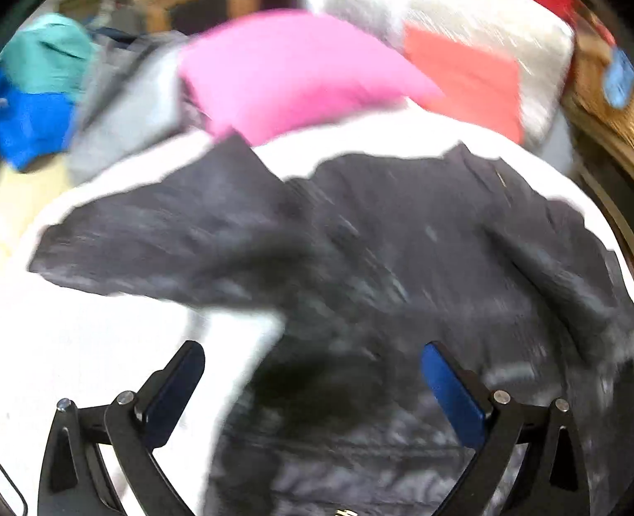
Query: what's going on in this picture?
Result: a dark garment is spread out on a white surface in front of two gripper jaws, with colourful pillows and fabrics behind it.
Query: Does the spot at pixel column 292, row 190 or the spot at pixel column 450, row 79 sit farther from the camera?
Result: spot at pixel column 450, row 79
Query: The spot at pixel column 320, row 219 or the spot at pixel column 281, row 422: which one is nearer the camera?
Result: spot at pixel column 281, row 422
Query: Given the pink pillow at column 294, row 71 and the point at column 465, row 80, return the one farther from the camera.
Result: point at column 465, row 80
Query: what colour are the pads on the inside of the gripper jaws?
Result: dark blue
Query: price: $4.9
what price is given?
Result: $4.9
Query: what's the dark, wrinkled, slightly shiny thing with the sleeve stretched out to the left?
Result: it's a jacket laid out flat.
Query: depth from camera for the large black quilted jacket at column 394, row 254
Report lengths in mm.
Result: 203
